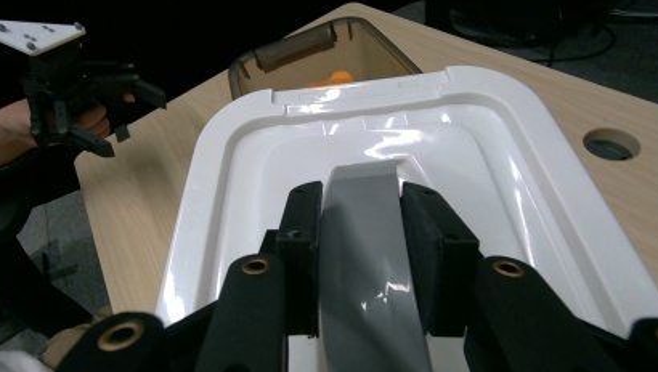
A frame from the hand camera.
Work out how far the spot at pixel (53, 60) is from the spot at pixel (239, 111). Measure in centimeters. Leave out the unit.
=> 32.6
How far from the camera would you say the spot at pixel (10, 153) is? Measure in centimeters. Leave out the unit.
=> 43.9
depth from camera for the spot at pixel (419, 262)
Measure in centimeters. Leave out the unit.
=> 7.8
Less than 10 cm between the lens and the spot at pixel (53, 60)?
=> No
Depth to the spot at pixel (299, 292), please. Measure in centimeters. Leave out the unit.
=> 7.1
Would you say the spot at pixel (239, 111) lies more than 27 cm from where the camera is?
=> No
